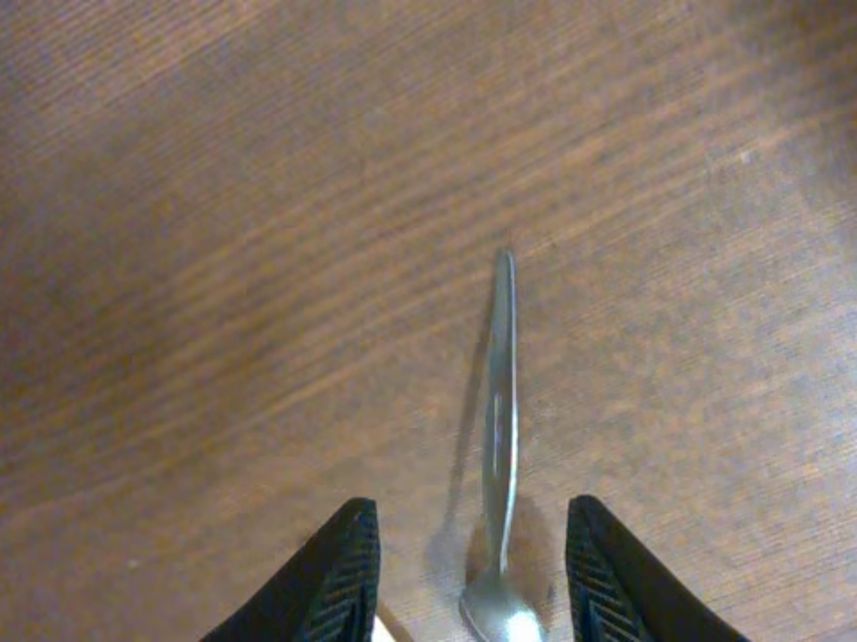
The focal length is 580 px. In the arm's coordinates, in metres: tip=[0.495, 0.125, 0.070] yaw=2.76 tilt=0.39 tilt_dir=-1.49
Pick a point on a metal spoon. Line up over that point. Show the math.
Metal spoon: at (500, 616)
Spot straight below the gripper: (521, 408)
Error right in the image ≈ -0.005 m
Error up in the image ≈ -0.066 m
Image right, in the arm's axes = (cos(yaw), sin(yaw)) = (cos(2.76), sin(2.76)) = (-0.928, 0.372)
Image up, in the arm's axes = (-sin(yaw), cos(yaw)) = (-0.372, -0.928)
Move = error right × image right + error up × image up = -0.005 × (-0.928, 0.372) + (-0.066) × (-0.372, -0.928) = (0.029, 0.059) m
New position = tip + move = (0.495, 0.125) + (0.029, 0.059) = (0.524, 0.184) m
Length of the move = √(0.029² + 0.059²) = 0.066 m
Lined up before the move (within 0.02 m)? 0.066 ≥ 0.02, so no
